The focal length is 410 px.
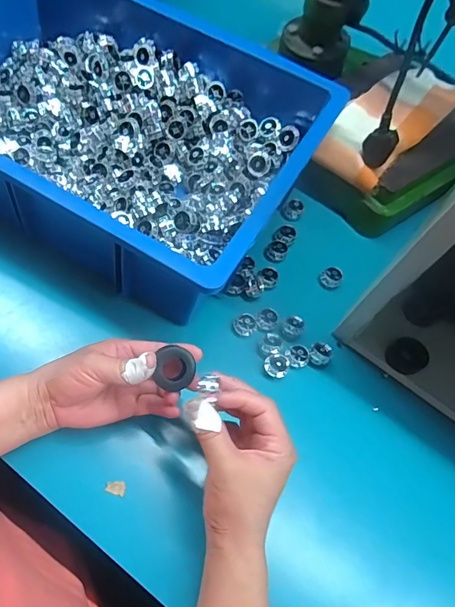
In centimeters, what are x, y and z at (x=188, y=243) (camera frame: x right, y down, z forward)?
(-5.1, -5.6, 46.7)

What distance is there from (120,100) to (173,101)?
0.063 meters

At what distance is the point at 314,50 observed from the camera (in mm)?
661

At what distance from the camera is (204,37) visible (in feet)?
1.865

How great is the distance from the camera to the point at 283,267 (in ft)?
1.791

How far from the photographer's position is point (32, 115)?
1.744 ft

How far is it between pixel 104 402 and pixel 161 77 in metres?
0.398

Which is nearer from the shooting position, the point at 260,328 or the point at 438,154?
the point at 260,328

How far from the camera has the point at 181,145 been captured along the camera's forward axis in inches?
21.66

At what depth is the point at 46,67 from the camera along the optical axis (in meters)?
0.550

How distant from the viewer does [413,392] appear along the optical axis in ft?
1.599

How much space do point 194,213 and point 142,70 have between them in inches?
7.86

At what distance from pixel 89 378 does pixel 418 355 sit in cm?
35.0

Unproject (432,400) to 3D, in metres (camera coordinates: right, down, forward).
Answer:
(0.208, 0.114, 0.486)

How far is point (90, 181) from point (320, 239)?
0.958ft

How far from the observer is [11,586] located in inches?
10.53

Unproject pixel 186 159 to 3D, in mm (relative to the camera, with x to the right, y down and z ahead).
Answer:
(-62, -163, 550)

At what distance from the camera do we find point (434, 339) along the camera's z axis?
1.730 ft

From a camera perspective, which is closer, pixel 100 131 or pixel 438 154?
pixel 100 131
